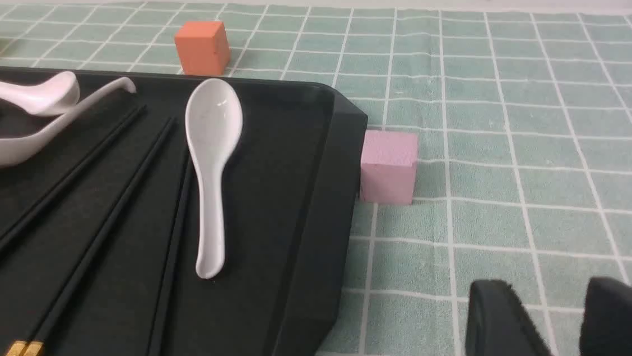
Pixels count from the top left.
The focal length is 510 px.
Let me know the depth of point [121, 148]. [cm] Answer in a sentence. The depth at point [121, 148] is 40.9 cm.
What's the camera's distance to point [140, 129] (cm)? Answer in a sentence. From where the picture was taken, point [140, 129] is about 42.9 cm away.
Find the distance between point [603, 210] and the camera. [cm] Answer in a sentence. Along the camera's viewing axis, point [603, 210] is 32.6 cm out.
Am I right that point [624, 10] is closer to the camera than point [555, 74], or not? no
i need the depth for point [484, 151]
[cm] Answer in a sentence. The camera sees point [484, 151] at a depth of 38.5 cm.
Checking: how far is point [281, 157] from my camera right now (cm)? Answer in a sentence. The camera is separated from point [281, 157] by 38.7 cm.
